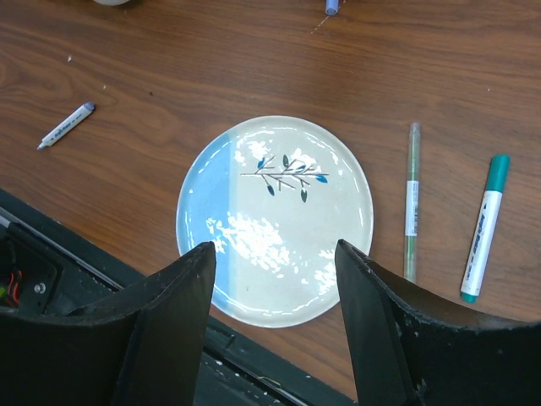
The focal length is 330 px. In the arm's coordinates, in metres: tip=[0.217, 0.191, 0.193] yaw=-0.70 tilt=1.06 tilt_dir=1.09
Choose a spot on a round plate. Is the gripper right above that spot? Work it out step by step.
Round plate: pixel (275, 190)
Going straight down, the gripper lands at: (343, 251)
Gap right in the picture ≈ -0.065 m
Gap up in the picture ≈ 0.062 m
Picture right, in the arm's axes = (cos(yaw), sin(yaw)) = (cos(-0.70), sin(-0.70)) = (0.765, -0.644)
Picture up, in the arm's axes = (-sin(yaw), cos(yaw)) = (0.644, 0.765)
Move = gap right × picture right + gap up × picture up = -0.065 × (0.765, -0.644) + 0.062 × (0.644, 0.765) = (-0.010, 0.089) m
Goal = tip + move = (0.217, 0.191) + (-0.010, 0.089) = (0.207, 0.280) m
Distance to move = √((-0.010)² + 0.089²) = 0.090 m
Lined up (within 0.02 m)? 0.090 ≥ 0.02, so no
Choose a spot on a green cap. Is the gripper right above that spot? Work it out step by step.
Green cap: pixel (496, 179)
Going straight down, the gripper lands at: (343, 251)
Gap right in the picture ≈ 0.128 m
Gap up in the picture ≈ 0.058 m
Picture right, in the arm's axes = (cos(yaw), sin(yaw)) = (cos(-0.70), sin(-0.70)) = (0.765, -0.644)
Picture up, in the arm's axes = (-sin(yaw), cos(yaw)) = (0.644, 0.765)
Move = gap right × picture right + gap up × picture up = 0.128 × (0.765, -0.644) + 0.058 × (0.644, 0.765) = (0.135, -0.038) m
Goal = tip + move = (0.217, 0.191) + (0.135, -0.038) = (0.352, 0.153) m
Distance to move = √(0.135² + (-0.038)²) = 0.140 m
Lined up (within 0.02 m)? 0.140 ≥ 0.02, so no
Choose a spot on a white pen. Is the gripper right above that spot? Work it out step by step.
White pen: pixel (83, 112)
Going straight down, the gripper lands at: (343, 251)
Gap right in the picture ≈ -0.335 m
Gap up in the picture ≈ 0.183 m
Picture right, in the arm's axes = (cos(yaw), sin(yaw)) = (cos(-0.70), sin(-0.70)) = (0.765, -0.644)
Picture up, in the arm's axes = (-sin(yaw), cos(yaw)) = (0.644, 0.765)
Move = gap right × picture right + gap up × picture up = -0.335 × (0.765, -0.644) + 0.183 × (0.644, 0.765) = (-0.138, 0.356) m
Goal = tip + move = (0.217, 0.191) + (-0.138, 0.356) = (0.079, 0.547) m
Distance to move = √((-0.138)² + 0.356²) = 0.382 m
Lined up (within 0.02 m)? 0.382 ≥ 0.02, so no
